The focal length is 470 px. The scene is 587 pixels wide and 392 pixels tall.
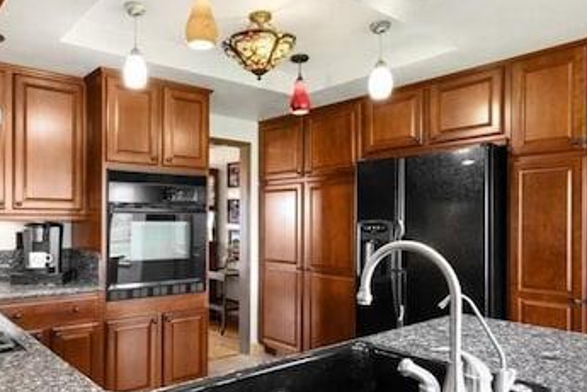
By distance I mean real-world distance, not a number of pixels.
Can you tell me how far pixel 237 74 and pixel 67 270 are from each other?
177 cm

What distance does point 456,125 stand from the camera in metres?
3.16

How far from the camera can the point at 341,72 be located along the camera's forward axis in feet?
11.2

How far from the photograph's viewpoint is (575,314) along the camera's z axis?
105 inches

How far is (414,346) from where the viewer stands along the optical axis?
1518 mm

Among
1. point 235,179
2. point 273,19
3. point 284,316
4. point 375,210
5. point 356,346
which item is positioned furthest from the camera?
point 235,179

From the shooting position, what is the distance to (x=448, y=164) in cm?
291

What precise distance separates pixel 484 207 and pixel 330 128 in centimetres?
143

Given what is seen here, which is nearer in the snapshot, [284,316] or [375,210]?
[375,210]

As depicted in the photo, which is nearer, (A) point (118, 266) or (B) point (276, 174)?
(A) point (118, 266)

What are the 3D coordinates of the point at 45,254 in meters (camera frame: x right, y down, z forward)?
(-1.54, 0.36, 2.65)

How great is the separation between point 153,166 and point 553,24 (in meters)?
2.28

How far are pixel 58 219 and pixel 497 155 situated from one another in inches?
107

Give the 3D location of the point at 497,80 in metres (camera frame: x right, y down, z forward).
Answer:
(1.16, -0.66, 3.03)

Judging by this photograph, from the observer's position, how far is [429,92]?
129 inches

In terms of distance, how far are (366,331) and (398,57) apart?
5.89ft

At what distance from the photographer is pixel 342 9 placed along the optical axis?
2.65 meters

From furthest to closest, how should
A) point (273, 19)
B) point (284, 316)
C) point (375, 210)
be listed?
point (284, 316) > point (375, 210) > point (273, 19)

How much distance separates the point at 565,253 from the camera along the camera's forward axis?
2724 mm

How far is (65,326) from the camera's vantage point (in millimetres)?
2451

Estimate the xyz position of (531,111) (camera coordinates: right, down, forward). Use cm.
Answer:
(129, -46, 290)

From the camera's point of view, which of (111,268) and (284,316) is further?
(284,316)

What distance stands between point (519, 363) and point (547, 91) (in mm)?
1938
